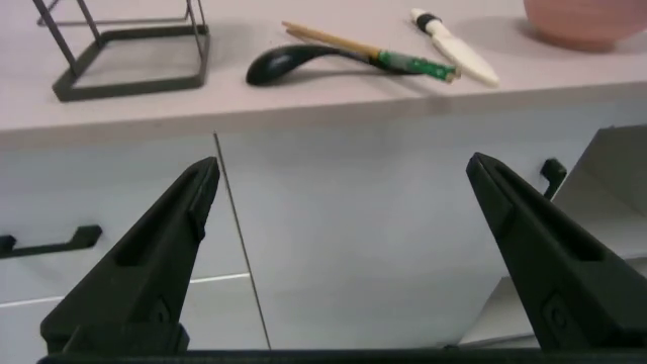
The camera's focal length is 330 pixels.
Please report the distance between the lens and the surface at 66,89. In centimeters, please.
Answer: about 27.5 cm
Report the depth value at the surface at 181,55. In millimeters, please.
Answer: about 342 mm
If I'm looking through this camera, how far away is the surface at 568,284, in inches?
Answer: about 3.0 in
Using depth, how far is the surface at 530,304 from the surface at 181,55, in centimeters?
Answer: about 36.4 cm
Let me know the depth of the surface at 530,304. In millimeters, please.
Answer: about 93 mm
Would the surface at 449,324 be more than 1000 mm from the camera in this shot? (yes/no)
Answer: no
